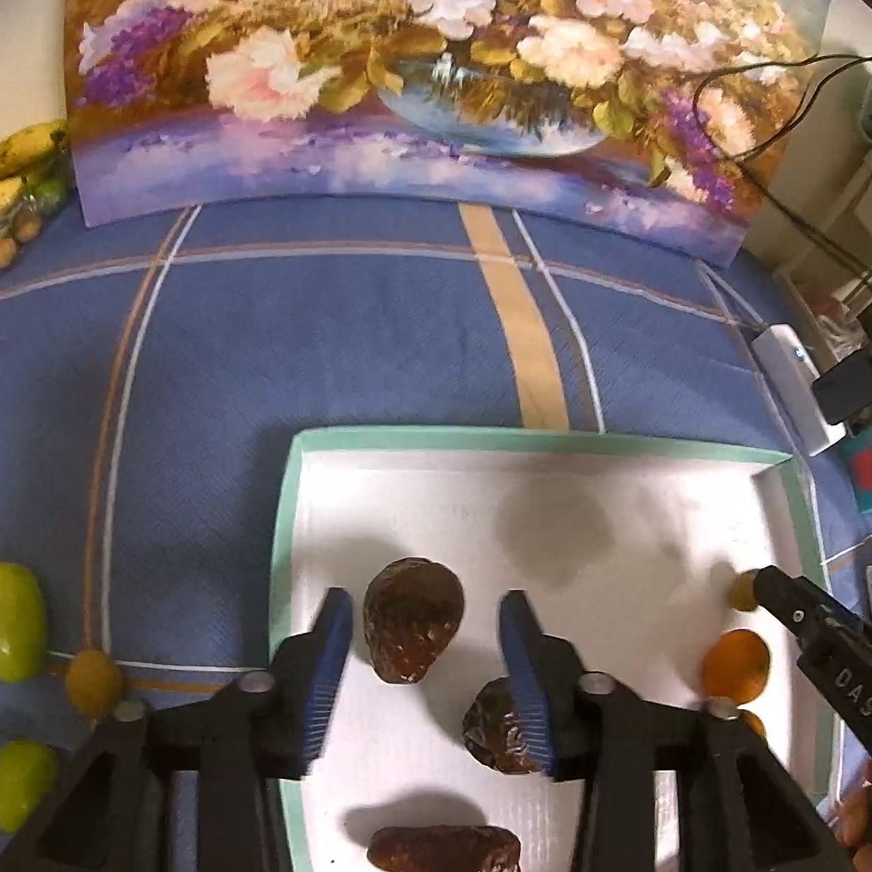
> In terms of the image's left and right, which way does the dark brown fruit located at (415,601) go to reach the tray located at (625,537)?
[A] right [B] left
A
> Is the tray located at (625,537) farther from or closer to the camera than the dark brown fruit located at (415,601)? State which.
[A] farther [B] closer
A
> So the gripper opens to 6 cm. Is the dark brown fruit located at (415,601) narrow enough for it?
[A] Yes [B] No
A
